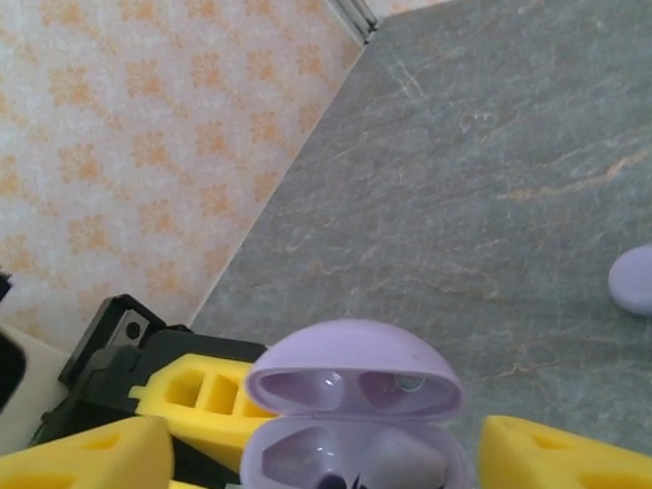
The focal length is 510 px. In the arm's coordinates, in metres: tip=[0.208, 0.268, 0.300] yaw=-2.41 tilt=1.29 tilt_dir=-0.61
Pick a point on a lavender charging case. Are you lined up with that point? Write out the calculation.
Lavender charging case: at (345, 382)
Going straight down, the gripper lands at: (378, 466)
Gap right in the picture ≈ 0.000 m
Gap up in the picture ≈ 0.015 m
Picture right, in the arm's axes = (cos(yaw), sin(yaw)) = (cos(-2.41), sin(-2.41)) = (-0.744, -0.668)
Picture up, in the arm's axes = (-sin(yaw), cos(yaw)) = (0.668, -0.744)
Move = gap right · picture right + gap up · picture up = 0.000 · (-0.744, -0.668) + 0.015 · (0.668, -0.744) = (0.010, -0.011) m
Target = tip + move = (0.208, 0.268) + (0.010, -0.011) = (0.218, 0.257) m
Distance to move = √(0.010² + (-0.011)²) = 0.015 m
Lined up (within 0.02 m)? 0.015 < 0.02, so yes
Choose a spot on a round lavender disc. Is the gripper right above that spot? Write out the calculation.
Round lavender disc: at (651, 277)
Going straight down, the gripper lands at: (378, 466)
Gap right in the picture ≈ 0.066 m
Gap up in the picture ≈ 0.173 m
Picture right, in the arm's axes = (cos(yaw), sin(yaw)) = (cos(-2.41), sin(-2.41)) = (-0.744, -0.668)
Picture up, in the arm's axes = (-sin(yaw), cos(yaw)) = (0.668, -0.744)
Move = gap right · picture right + gap up · picture up = 0.066 · (-0.744, -0.668) + 0.173 · (0.668, -0.744) = (0.066, -0.173) m
Target = tip + move = (0.208, 0.268) + (0.066, -0.173) = (0.274, 0.095) m
Distance to move = √(0.066² + (-0.173)²) = 0.185 m
Lined up (within 0.02 m)? 0.185 ≥ 0.02, so no
